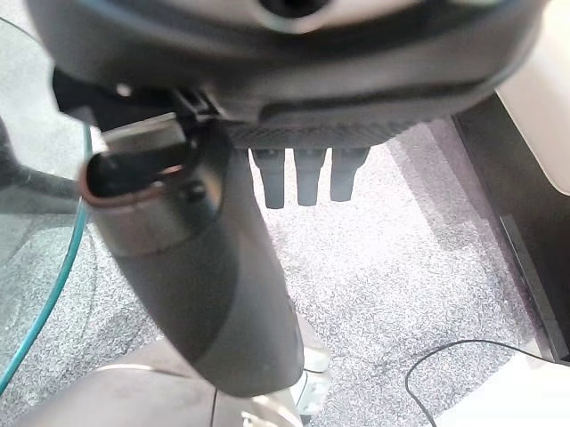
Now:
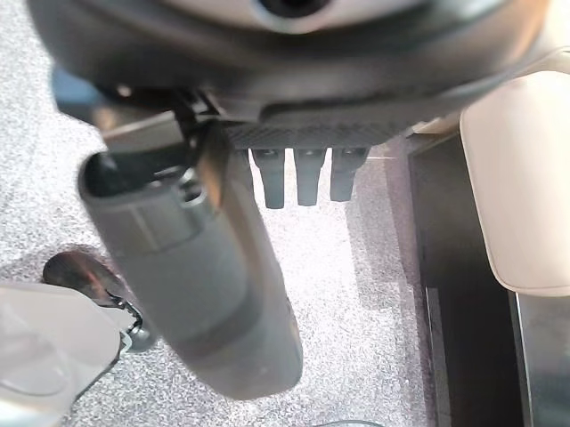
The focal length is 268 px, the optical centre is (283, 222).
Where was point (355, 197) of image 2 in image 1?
[408, 160]
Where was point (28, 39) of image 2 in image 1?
hidden
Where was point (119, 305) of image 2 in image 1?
hidden
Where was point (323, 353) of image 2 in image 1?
[421, 295]
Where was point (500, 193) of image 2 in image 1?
[537, 119]
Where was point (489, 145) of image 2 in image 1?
[515, 83]
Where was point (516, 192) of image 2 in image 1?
[551, 114]
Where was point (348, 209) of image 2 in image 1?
[405, 172]
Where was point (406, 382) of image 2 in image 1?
[505, 302]
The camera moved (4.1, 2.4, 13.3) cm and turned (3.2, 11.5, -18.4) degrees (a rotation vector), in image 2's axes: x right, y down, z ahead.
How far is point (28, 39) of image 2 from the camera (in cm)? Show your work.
In image 1: hidden, so can't triangulate
Depth by eye ≈ 42.8 cm
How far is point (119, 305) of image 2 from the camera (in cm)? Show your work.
In image 1: hidden, so can't triangulate
Depth by eye ≈ 39.1 cm
